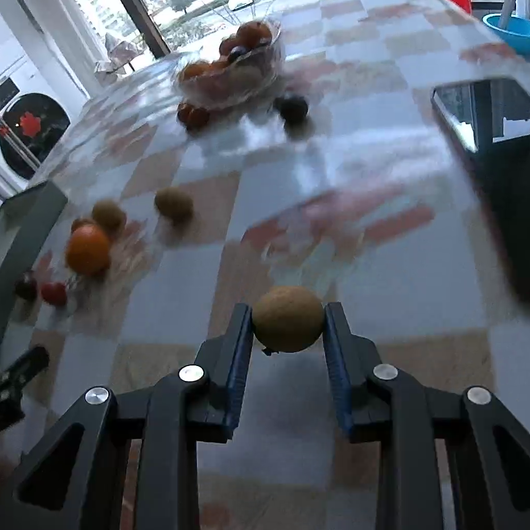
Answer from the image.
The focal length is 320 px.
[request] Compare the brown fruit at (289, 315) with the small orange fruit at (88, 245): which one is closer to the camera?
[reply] The closer one is the brown fruit.
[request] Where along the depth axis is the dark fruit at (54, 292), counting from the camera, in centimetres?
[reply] The dark fruit at (54, 292) sits about 20.3 cm away.
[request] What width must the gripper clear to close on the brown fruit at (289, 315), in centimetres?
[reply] Around 2.5 cm, I'd say.
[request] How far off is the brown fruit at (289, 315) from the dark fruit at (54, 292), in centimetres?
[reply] 21.1 cm
